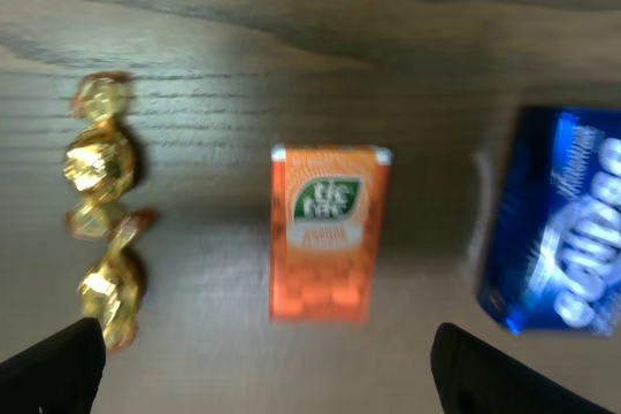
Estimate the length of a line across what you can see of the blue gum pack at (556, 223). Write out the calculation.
True size ≈ 7.2 cm
Edges: (554, 330), (560, 107)
Size in the image = √((560 − 554)² + (330 − 107)²) = 223 px
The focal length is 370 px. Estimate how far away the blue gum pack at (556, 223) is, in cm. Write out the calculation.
Distance from the camera = focal length × true size ÷ size in the image = 370 × 7.2 ÷ 223 = 11.9 cm
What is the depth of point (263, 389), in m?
0.16
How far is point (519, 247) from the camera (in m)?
0.12
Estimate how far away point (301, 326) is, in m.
0.15
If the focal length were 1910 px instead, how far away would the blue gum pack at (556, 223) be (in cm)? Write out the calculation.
Distance from the camera = focal length × true size ÷ size in the image = 1910 × 7.2 ÷ 223 = 61.7 cm
